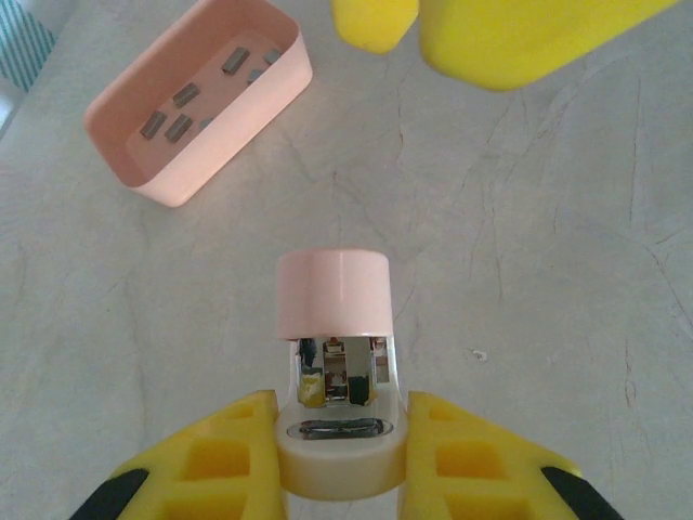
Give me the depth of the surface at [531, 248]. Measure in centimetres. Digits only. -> 24.5
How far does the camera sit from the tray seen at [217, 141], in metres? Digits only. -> 0.322
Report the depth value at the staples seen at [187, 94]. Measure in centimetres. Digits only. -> 39.1
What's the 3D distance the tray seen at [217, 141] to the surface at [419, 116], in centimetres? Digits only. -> 15.2
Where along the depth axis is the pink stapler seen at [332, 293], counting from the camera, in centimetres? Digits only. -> 7.0
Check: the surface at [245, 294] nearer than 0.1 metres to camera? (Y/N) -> N
